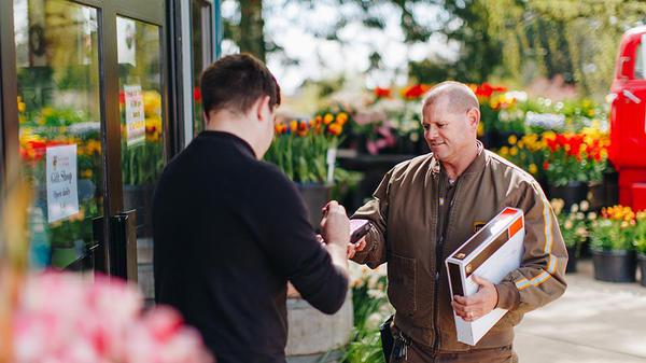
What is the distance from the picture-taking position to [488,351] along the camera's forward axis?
3.05 metres

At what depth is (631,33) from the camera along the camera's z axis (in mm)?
8805

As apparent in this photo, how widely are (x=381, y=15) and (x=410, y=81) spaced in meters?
1.53

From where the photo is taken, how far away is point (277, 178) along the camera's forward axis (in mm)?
2051

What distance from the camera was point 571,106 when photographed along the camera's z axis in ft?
32.6

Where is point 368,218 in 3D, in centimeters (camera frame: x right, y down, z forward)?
(17, 14, 331)

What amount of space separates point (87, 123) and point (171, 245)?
1.52m

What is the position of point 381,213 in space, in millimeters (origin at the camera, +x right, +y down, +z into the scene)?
(224, 123, 3332)

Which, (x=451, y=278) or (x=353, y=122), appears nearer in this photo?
(x=451, y=278)

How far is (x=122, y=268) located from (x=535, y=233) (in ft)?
5.63

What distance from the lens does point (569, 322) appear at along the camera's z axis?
642 centimetres

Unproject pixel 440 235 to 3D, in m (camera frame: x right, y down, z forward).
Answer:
(0.42, 0.19, 3.08)

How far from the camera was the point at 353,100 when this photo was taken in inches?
452

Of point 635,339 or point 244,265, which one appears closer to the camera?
point 244,265

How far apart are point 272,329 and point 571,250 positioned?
21.2 ft

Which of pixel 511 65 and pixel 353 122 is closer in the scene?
pixel 353 122

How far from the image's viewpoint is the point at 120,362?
1.14 metres

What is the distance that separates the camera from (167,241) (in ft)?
6.99

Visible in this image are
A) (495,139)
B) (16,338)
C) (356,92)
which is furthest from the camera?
(356,92)

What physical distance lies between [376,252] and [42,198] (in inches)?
47.1

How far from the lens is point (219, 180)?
2.05 meters

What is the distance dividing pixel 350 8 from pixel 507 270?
11.4 metres

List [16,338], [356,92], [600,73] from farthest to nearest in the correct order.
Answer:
1. [356,92]
2. [600,73]
3. [16,338]
